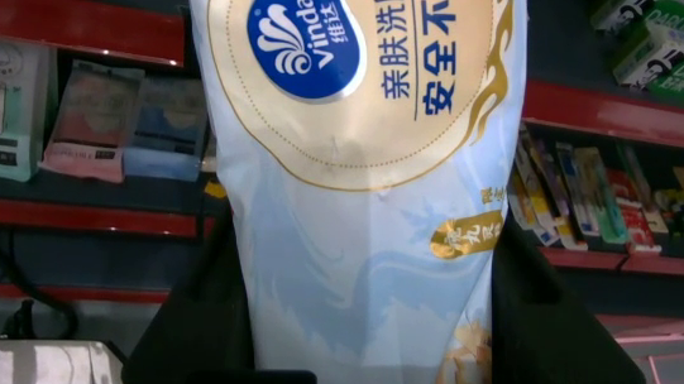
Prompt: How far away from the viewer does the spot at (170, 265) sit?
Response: Roughly 40.3 inches.

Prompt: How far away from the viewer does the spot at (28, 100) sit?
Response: Roughly 23.4 inches.

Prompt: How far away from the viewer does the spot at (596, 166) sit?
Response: Roughly 37.5 inches.

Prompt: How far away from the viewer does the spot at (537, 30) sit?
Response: Roughly 17.1 inches.

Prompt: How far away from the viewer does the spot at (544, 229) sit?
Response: Roughly 33.3 inches.

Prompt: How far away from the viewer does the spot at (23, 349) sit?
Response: Roughly 30.8 inches.

